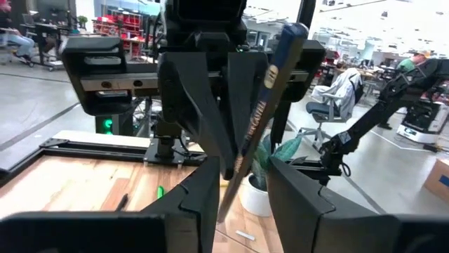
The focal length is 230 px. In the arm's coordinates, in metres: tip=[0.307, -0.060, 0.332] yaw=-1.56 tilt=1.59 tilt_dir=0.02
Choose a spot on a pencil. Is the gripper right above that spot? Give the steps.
Pencil: at (270, 91)
Spot straight below the gripper: (247, 168)
Error right in the picture: about -0.001 m
Error up in the picture: about -0.024 m (measured in the arm's xy plane; from this camera angle, the point appears above the landing spot)
Picture right, in the arm's axes = (cos(yaw), sin(yaw)) = (cos(-1.56), sin(-1.56)) = (0.011, -1.000)
Picture up, in the arm's axes = (-sin(yaw), cos(yaw)) = (1.000, 0.011)
Move = error right * picture right + error up * picture up = -0.001 * (0.011, -1.000) + (-0.024) * (1.000, 0.011) = (-0.024, 0.001) m
New position = tip + move = (0.307, -0.060) + (-0.024, 0.001) = (0.283, -0.059) m
Distance to move = sqrt((-0.024)^2 + 0.001^2) = 0.024 m
Lined up (within 0.02 m)? 0.024 >= 0.02, so no
